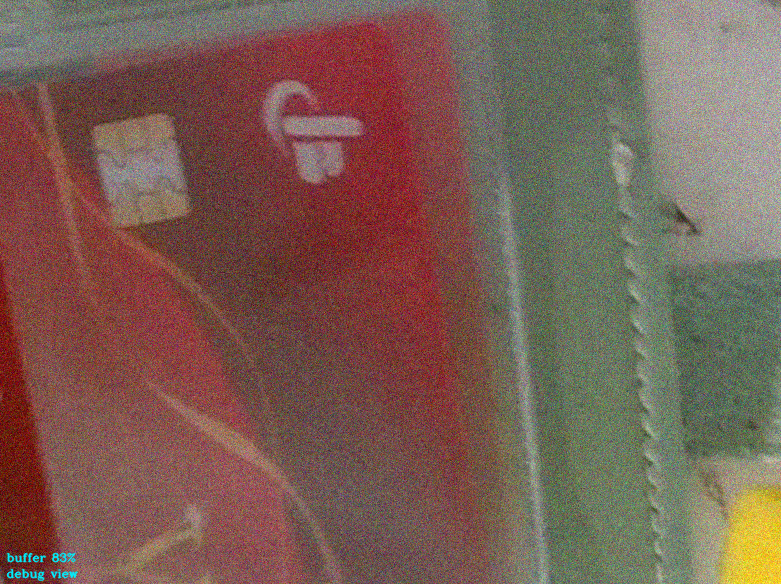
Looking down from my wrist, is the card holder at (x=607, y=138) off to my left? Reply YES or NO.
NO

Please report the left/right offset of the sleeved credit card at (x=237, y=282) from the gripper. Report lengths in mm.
Left: 8 mm

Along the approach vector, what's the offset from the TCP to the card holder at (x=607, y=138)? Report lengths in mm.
21 mm

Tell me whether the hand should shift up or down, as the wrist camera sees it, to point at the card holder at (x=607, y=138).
Up

